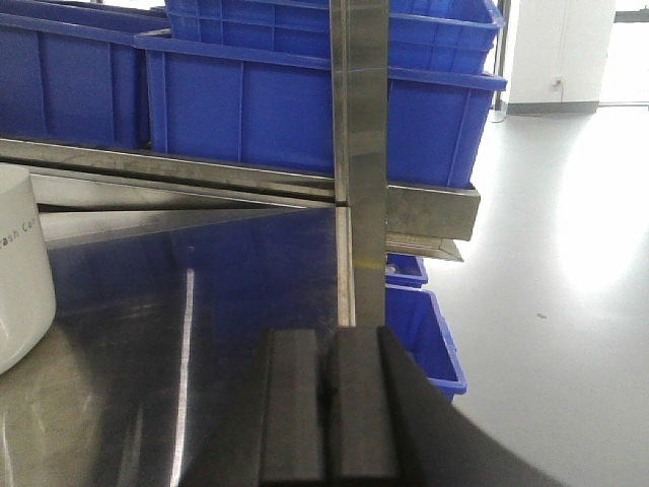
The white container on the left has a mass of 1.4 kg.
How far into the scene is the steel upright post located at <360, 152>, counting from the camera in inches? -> 23.3
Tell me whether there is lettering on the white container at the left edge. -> Yes, there is dark lettering on the white container.
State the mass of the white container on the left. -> The white container on the left has a mass of 1.4 kg.
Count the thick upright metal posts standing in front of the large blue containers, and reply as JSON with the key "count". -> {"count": 1}
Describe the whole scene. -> A shiny metal work surface with a white container at its left edge sits in front of a metal frame and large blue plastic containers. More blue plastic containers are down near the floor beyond the frame. A smooth grey floor stretches back to a white wall and a bright area on the right.
